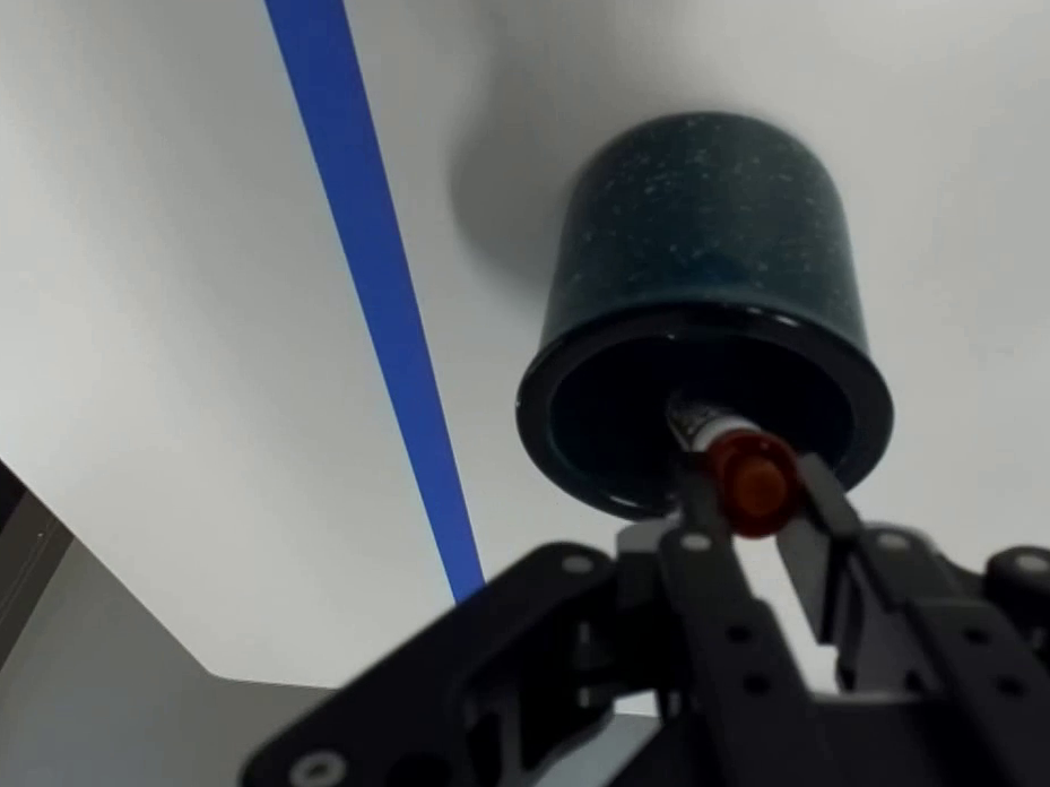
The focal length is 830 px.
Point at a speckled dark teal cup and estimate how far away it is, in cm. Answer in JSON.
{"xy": [702, 290], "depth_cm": 20.0}
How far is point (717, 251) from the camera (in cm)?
21.1
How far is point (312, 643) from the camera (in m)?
0.611
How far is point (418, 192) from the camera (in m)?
0.290
